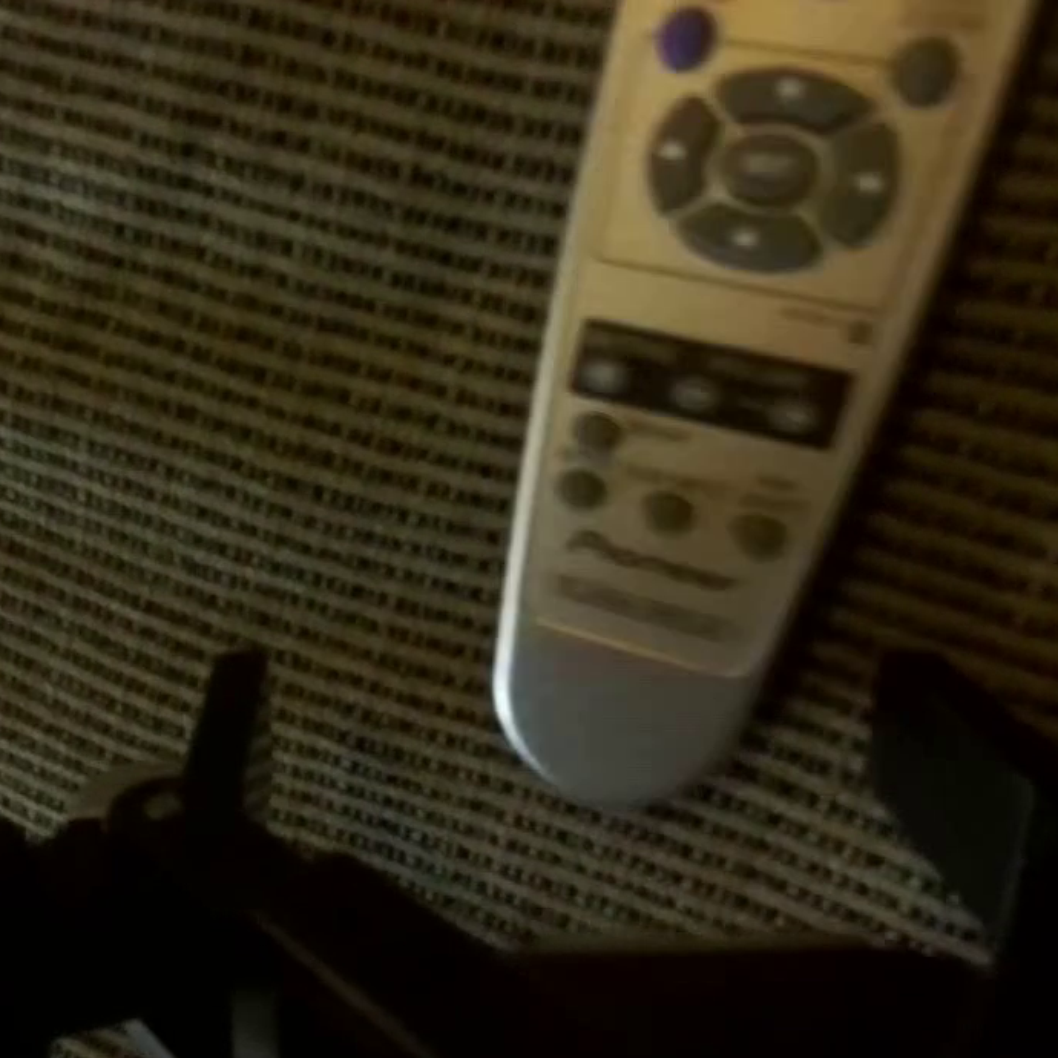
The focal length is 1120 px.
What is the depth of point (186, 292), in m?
0.182
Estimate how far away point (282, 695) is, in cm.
19.4
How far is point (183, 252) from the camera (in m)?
0.180
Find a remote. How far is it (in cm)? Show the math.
Position in the image: (796, 112)
Endpoints: (551, 314), (877, 423)
Apparent size = √((877 − 551)² + (423 − 314)²) = 344 px
Physical size ≈ 4.3 cm
Depth = focal length × physical size ÷ apparent size = 1120 × 4.3 ÷ 344 = 14.0 cm
